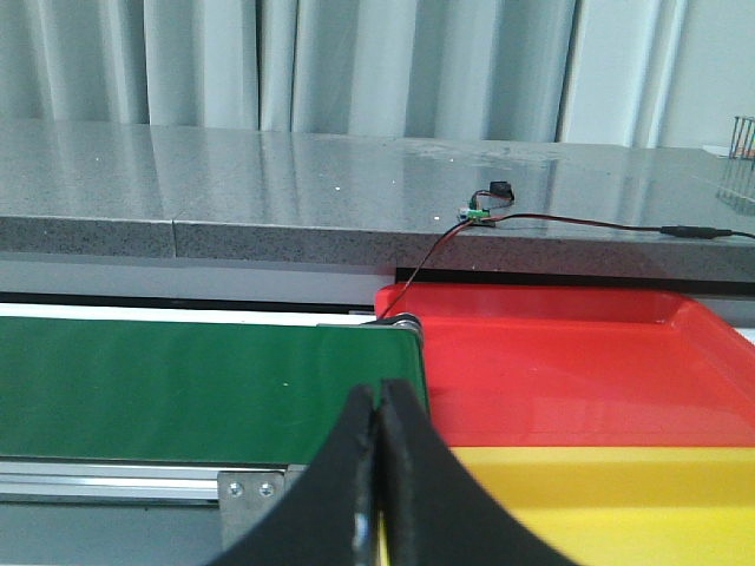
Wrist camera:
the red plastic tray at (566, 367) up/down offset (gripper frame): 193 mm down.
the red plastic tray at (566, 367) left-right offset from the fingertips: 166 mm to the right.
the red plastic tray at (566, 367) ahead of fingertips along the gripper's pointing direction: 359 mm.
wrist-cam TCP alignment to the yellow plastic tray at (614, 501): 142 mm to the right, 188 mm down.
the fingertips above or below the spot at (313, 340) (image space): Below.
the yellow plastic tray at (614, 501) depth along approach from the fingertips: 190 mm.
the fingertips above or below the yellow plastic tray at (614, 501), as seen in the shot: Above.
